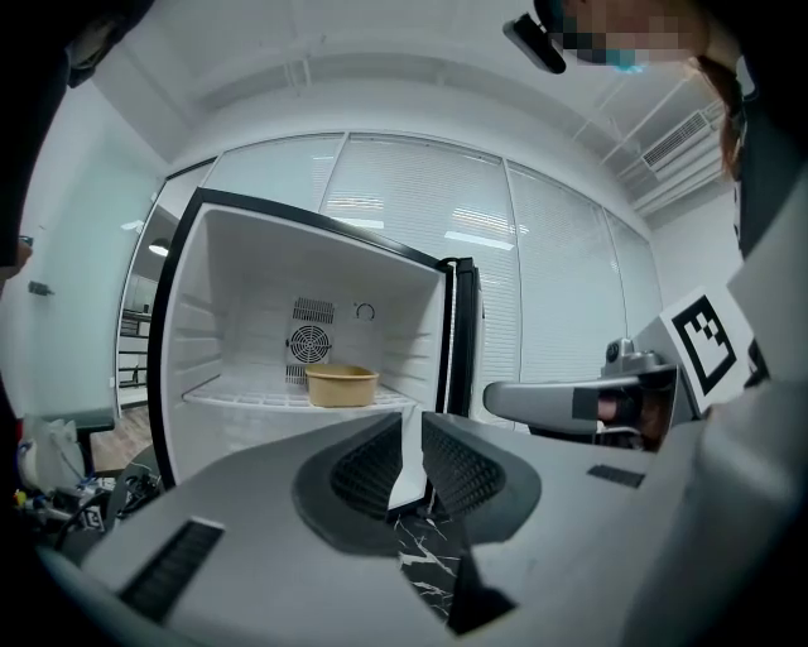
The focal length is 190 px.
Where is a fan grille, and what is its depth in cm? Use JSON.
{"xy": [309, 343], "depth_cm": 37.9}
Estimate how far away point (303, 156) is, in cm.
89.0
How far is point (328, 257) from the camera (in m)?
0.28
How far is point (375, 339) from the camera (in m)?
0.47
